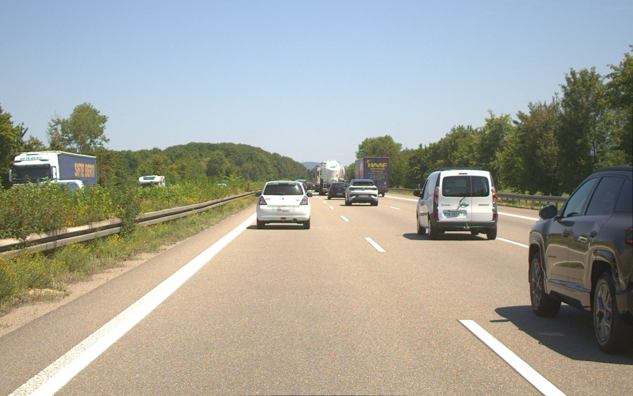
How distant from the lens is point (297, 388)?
839cm

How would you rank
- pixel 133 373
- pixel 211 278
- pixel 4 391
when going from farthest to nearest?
1. pixel 211 278
2. pixel 133 373
3. pixel 4 391

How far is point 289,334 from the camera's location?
11303mm

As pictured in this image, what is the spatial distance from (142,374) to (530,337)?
4.09 m

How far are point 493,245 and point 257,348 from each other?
17093 millimetres

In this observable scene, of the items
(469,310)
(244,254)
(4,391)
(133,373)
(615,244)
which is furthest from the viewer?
(244,254)

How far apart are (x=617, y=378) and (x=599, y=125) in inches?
2395

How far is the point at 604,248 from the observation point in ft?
33.7

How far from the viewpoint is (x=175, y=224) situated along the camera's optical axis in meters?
30.0

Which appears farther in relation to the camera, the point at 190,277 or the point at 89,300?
the point at 190,277

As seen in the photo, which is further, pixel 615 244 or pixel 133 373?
pixel 615 244

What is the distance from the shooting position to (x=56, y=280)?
1522cm

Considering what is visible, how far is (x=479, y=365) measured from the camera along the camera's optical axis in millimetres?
9420

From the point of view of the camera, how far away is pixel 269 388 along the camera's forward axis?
826 cm

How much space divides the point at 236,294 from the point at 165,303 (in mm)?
1405

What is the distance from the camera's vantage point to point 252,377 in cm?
877

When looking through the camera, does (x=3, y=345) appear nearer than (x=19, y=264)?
Yes

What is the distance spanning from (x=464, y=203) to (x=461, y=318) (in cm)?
1520

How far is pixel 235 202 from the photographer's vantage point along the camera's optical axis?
5250 centimetres

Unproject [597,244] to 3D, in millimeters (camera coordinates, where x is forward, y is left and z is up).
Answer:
(10224, -2561, -448)

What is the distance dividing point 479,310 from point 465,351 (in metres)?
3.31

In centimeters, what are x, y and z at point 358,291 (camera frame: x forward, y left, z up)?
(1575, -62, -134)

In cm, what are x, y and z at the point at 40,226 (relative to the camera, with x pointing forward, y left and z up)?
(1607, 390, -47)
